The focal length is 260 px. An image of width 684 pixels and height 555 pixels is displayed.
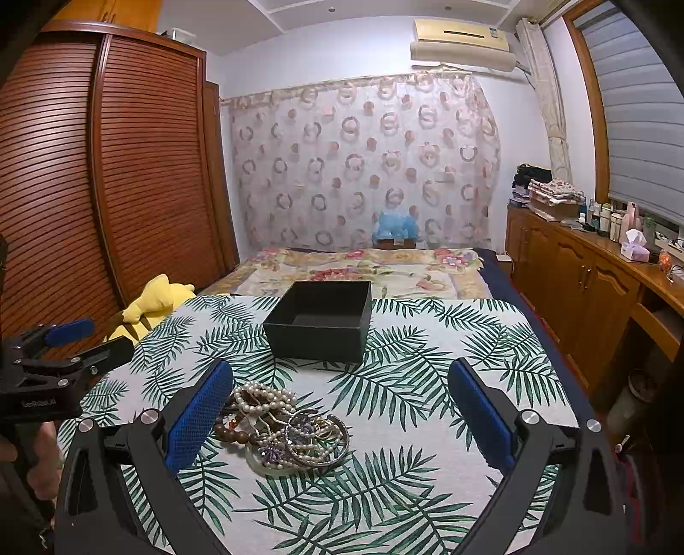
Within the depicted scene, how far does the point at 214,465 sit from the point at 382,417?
0.599 ft

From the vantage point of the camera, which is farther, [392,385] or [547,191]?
[547,191]

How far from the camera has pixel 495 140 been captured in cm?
161.2

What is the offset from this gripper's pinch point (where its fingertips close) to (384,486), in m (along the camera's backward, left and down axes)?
(-0.048, -0.037, 0.135)

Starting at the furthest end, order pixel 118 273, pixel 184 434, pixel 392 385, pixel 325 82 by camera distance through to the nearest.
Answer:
pixel 325 82 → pixel 118 273 → pixel 392 385 → pixel 184 434

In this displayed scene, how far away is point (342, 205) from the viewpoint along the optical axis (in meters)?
2.14

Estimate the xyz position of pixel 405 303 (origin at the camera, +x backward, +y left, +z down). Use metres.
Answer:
(-0.449, -0.112, 0.026)

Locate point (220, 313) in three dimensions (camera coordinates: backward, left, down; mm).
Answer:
(-478, 235, 50)

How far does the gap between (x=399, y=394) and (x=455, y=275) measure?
1.07 metres

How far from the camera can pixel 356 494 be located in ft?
0.57

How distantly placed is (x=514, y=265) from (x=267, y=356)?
84.05 inches

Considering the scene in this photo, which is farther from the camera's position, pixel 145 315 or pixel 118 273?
pixel 118 273

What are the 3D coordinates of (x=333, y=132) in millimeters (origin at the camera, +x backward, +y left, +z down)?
(-1884, 60, -1277)

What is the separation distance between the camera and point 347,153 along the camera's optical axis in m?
1.95

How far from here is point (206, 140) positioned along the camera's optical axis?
1.19 m

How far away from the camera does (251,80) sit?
1.75 meters

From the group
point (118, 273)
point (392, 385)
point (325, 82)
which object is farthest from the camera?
point (325, 82)

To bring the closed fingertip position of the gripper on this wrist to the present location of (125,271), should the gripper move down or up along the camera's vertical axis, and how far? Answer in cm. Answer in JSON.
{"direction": "up", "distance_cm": 10.4}

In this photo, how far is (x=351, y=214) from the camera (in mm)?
2161

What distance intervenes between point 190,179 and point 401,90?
5.586 feet

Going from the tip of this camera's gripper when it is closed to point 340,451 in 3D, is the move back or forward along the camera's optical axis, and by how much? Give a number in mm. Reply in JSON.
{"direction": "forward", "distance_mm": 87}

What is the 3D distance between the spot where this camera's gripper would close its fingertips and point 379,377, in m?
0.19

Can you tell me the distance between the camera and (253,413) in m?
0.24

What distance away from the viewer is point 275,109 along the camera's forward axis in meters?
1.85

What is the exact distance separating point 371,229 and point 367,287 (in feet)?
6.11

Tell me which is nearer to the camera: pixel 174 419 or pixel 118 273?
pixel 174 419

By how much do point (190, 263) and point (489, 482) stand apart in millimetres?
1393
